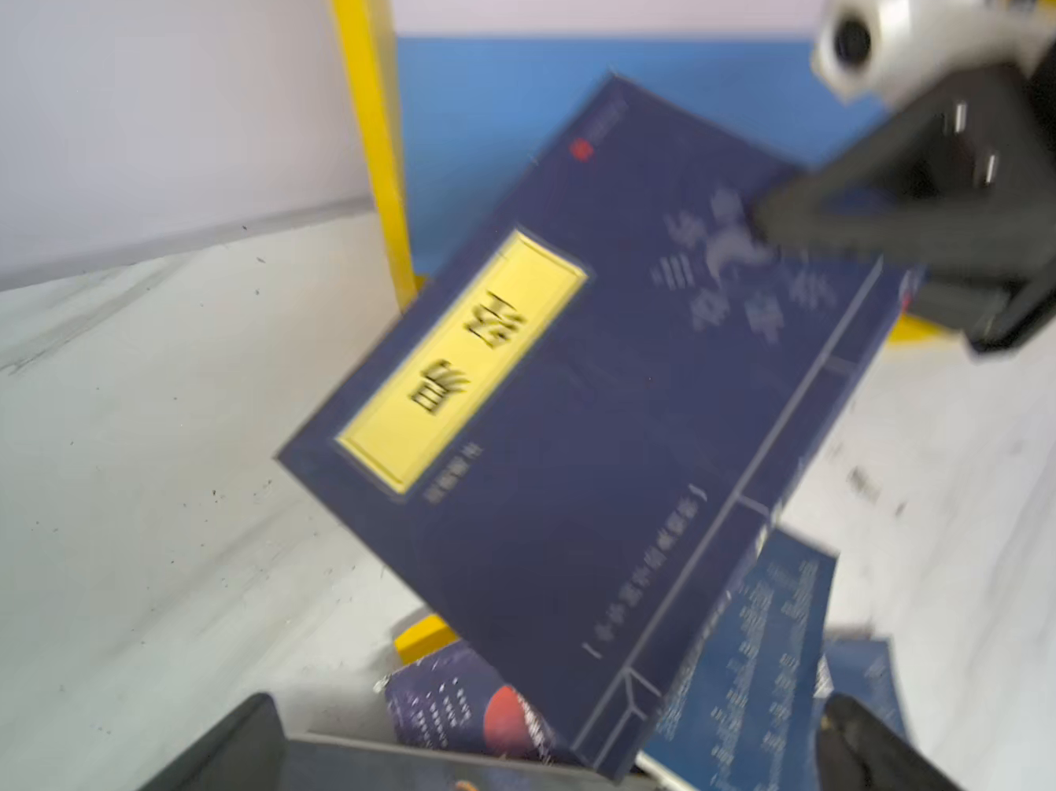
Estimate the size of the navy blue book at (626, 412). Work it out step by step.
True size ≈ 14.4 cm
Opposite edges: (446, 620), (769, 248)
Size in the image = sqrt((769 - 446)^2 + (620 - 248)^2) = 493 px
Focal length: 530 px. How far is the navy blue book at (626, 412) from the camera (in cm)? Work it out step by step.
Distance from the camera = focal length * true size / size in the image = 530 * 14.4 / 493 = 15.5 cm
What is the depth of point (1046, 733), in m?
0.354
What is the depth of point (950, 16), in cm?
18.9
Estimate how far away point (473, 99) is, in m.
0.360
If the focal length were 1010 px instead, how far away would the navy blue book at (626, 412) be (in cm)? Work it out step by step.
Distance from the camera = focal length * true size / size in the image = 1010 * 14.4 / 493 = 29.5 cm
